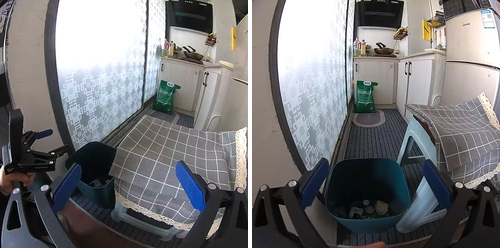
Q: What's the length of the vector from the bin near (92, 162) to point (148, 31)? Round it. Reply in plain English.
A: From the bin near (92, 162) to point (148, 31) it is 122 cm.
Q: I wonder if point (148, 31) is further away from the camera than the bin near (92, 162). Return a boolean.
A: true
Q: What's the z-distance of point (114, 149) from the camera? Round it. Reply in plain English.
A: The photo places point (114, 149) at a depth of 53 cm.
